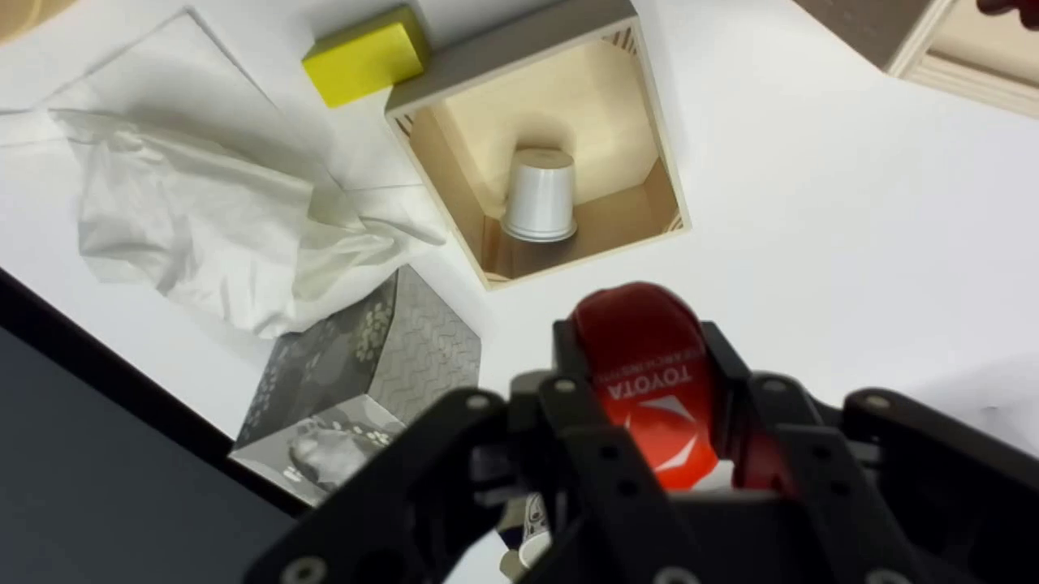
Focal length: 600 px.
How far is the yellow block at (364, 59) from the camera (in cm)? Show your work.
Real span ≈ 6.3 cm
Endpoints: (312, 81), (423, 35)
Span in the image = sqrt((423 - 312)^2 + (81 - 35)^2) = 120 px
Depth = focal length * real span / span in the image = 600 * 6.3 / 120 = 31.5 cm
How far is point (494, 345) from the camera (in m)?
0.479
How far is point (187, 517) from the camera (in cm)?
141.6
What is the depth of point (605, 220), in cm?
37.8
